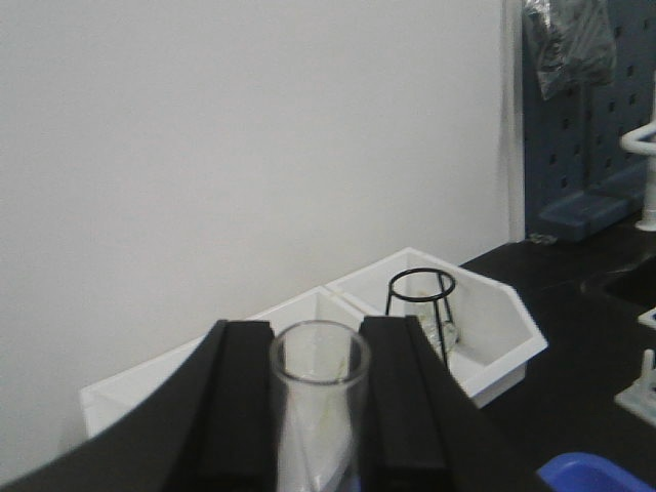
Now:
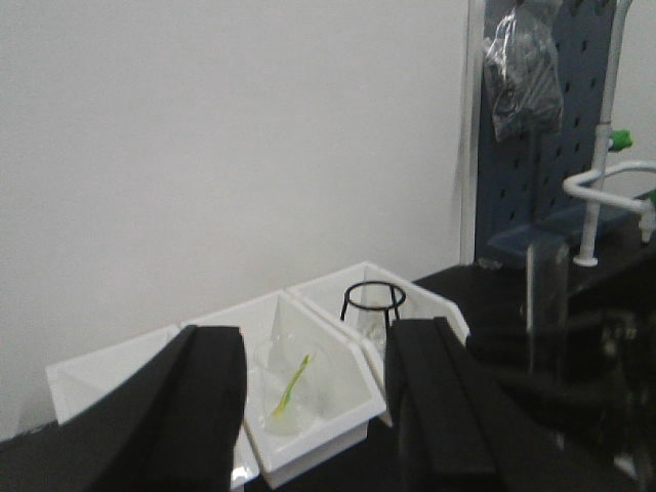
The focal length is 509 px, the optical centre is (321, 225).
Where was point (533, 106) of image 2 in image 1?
[582, 55]
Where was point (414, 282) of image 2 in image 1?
[463, 266]
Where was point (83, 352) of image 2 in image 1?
[116, 369]
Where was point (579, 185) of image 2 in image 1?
[639, 140]
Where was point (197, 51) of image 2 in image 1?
[203, 35]
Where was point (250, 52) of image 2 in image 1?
[261, 30]
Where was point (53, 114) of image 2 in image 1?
[55, 119]
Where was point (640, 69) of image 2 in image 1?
out of view
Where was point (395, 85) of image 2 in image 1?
[424, 50]
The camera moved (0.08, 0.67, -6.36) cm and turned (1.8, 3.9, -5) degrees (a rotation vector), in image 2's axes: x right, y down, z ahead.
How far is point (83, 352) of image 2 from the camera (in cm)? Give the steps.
Same point in image 1: (116, 369)
Lens distortion: small
Corrected for the turn = (116, 369) rotated by (-1.8, -3.9, 5) degrees = (59, 370)
Shift in x = 59 - 83 = -24 px
Pixels from centre = 59 - 321 = -262 px
Depth = (focal length × move right - pixels from centre × move ahead) / shift = (509 × 0.08 - (-262) × (-6.36)) / (-24) = (40.72 - 1666.32) / (-24) = -1625.6 / (-24) = 67.7 cm
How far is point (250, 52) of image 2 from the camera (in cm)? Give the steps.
Same point in image 1: (261, 30)
Lens distortion: small
Corrected for the turn = (261, 30) rotated by (-1.8, -3.9, 5) degrees = (243, 40)
Shift in y = 40 - 52 = -12 px
Pixels from centre = 40 - 225 = -185 px
Depth = (focal length × move down - pixels from centre × move ahead) / shift = (509 × 0.67 - (-185) × (-6.36)) / (-12) = (341.03 - 1176.6) / (-12) = -835.57 / (-12) = 69.6 cm
